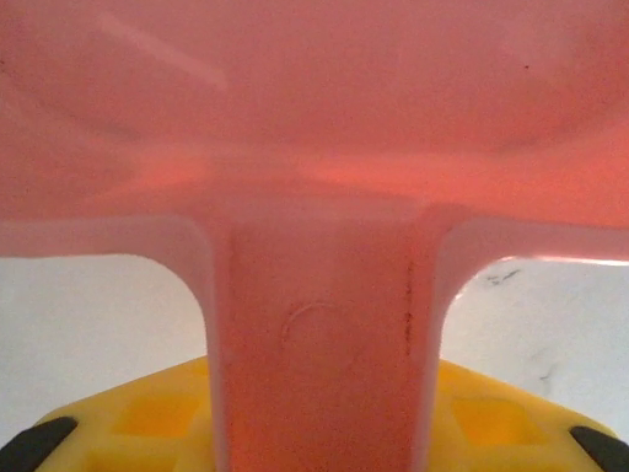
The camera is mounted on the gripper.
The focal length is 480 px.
**Estimate how far from the lens the point at (x=543, y=84) is. I need it in cm.**
8.8

**Who's closer to the camera, the point at (x=344, y=31) or the point at (x=542, y=339)?**
point at (x=344, y=31)

**Measured from the camera, is the point at (x=3, y=438) farther than the point at (x=417, y=46)? (Y/N)**
Y.

**Can you see whether the point at (x=614, y=368) or the point at (x=81, y=66) is farther from the camera?**
point at (x=614, y=368)

**What is the Euclidean distance between the point at (x=614, y=368) and the point at (x=542, y=339) (cm)?**
2.2

**Next, the distance between the point at (x=543, y=84) and the point at (x=81, y=66). I need it in cm.**
8.7

**The point at (x=417, y=46) and the point at (x=344, y=31): distance (cm)?**
1.3

